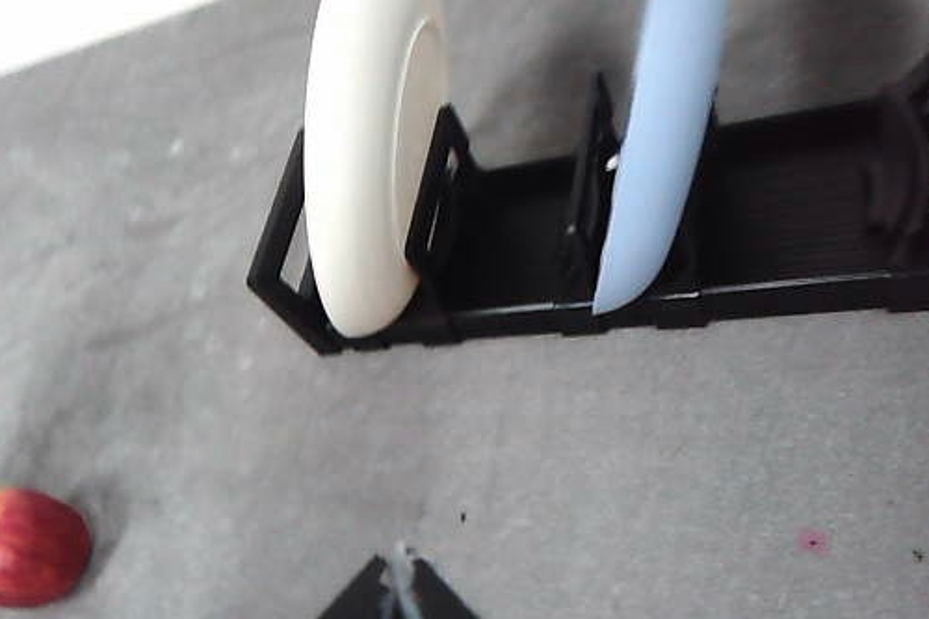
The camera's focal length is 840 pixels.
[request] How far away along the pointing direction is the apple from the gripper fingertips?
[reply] about 31.1 cm
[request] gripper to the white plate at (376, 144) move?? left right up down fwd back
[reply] 1.2 cm to the left, then 4.9 cm up, then 26.3 cm forward
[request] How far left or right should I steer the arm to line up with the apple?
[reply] 22.2 cm to the left
